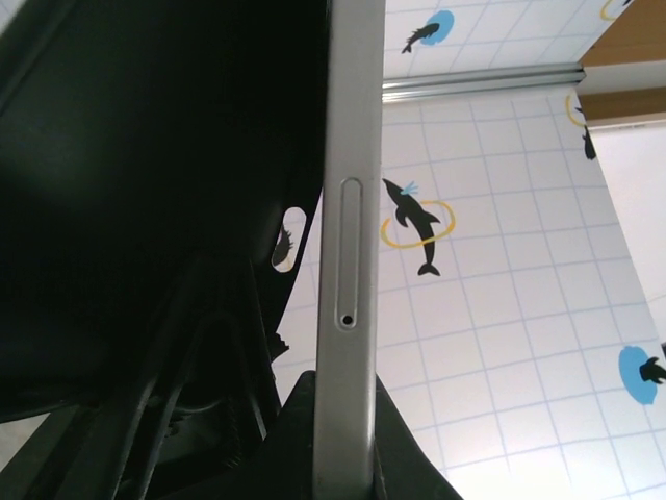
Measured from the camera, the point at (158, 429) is 7.9 cm away.
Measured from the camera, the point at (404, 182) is 72.1 cm away.
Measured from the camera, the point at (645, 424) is 65.5 cm away.
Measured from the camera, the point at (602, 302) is 70.1 cm away.
